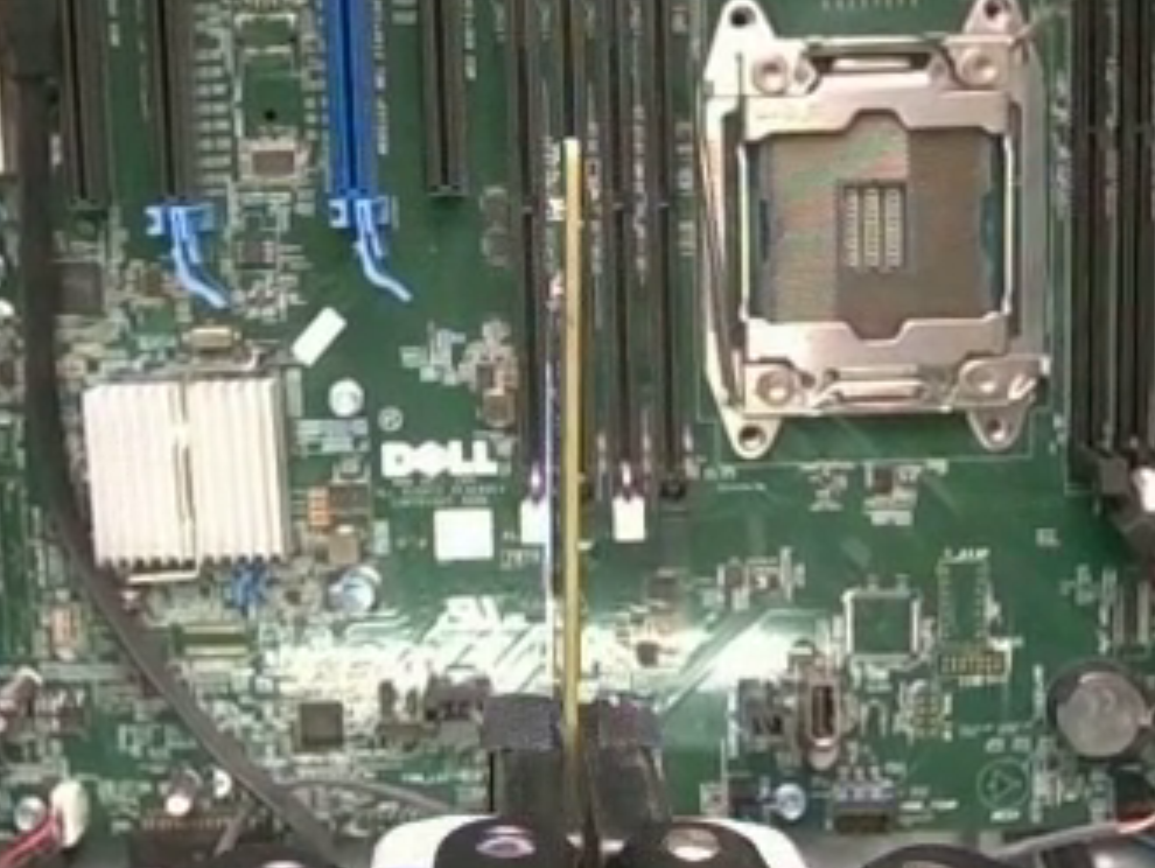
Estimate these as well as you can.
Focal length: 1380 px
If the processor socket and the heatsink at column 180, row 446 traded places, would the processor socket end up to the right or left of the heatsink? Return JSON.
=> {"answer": "left"}
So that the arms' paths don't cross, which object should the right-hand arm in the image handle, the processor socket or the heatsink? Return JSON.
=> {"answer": "the processor socket"}
